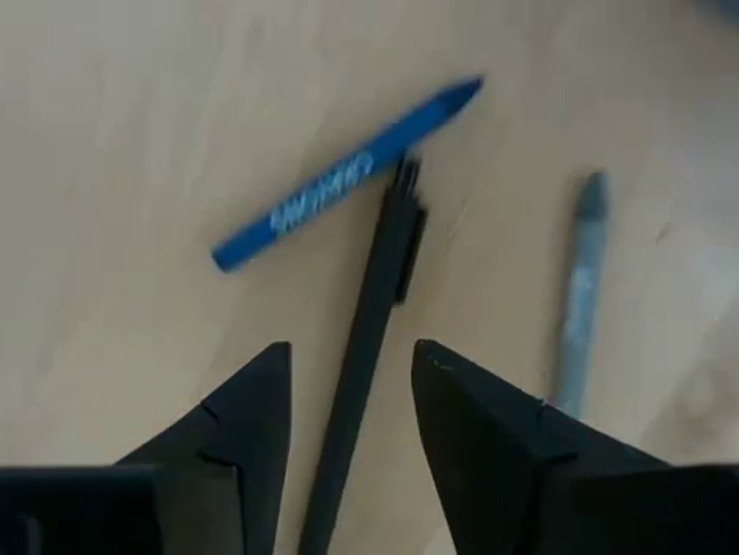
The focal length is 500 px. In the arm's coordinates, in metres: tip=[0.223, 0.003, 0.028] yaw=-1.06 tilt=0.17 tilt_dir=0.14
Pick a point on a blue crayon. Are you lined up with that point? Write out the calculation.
Blue crayon: at (345, 176)
Spot straight below the gripper: (331, 321)
Gap right in the picture ≈ 0.003 m
Gap up in the picture ≈ 0.042 m
Picture right, in the arm's axes = (cos(yaw), sin(yaw)) = (cos(-1.06), sin(-1.06)) = (0.489, -0.872)
Picture up, in the arm's axes = (-sin(yaw), cos(yaw)) = (0.872, 0.489)
Move = gap right × picture right + gap up × picture up = 0.003 × (0.489, -0.872) + 0.042 × (0.872, 0.489) = (0.038, 0.018) m
Goal = tip + move = (0.223, 0.003) + (0.038, 0.018) = (0.261, 0.021) m
Distance to move = √(0.038² + 0.018²) = 0.042 m
Lined up (within 0.02 m)? 0.042 ≥ 0.02, so no
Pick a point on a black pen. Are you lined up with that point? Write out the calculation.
Black pen: at (376, 309)
Spot straight below the gripper: (331, 321)
Gap right in the picture ≈ 0.013 m
Gap up in the picture ≈ 0.004 m
Picture right, in the arm's axes = (cos(yaw), sin(yaw)) = (cos(-1.06), sin(-1.06)) = (0.489, -0.872)
Picture up, in the arm's axes = (-sin(yaw), cos(yaw)) = (0.872, 0.489)
Move = gap right × picture right + gap up × picture up = 0.013 × (0.489, -0.872) + 0.004 × (0.872, 0.489) = (0.010, -0.009) m
Goal = tip + move = (0.223, 0.003) + (0.010, -0.009) = (0.233, -0.006) m
Distance to move = √(0.010² + (-0.009)²) = 0.013 m
Lined up (within 0.02 m)? 0.013 < 0.02, so yes
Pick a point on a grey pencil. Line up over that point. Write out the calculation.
Grey pencil: at (584, 293)
Spot straight below the gripper: (331, 321)
Gap right in the picture ≈ 0.077 m
Gap up in the picture ≈ 0.007 m
Picture right, in the arm's axes = (cos(yaw), sin(yaw)) = (cos(-1.06), sin(-1.06)) = (0.489, -0.872)
Picture up, in the arm's axes = (-sin(yaw), cos(yaw)) = (0.872, 0.489)
Move = gap right × picture right + gap up × picture up = 0.077 × (0.489, -0.872) + 0.007 × (0.872, 0.489) = (0.044, -0.064) m
Goal = tip + move = (0.223, 0.003) + (0.044, -0.064) = (0.267, -0.061) m
Distance to move = √(0.044² + (-0.064)²) = 0.078 m
Lined up to begin with (within 0.02 m)? 0.078 ≥ 0.02, so no
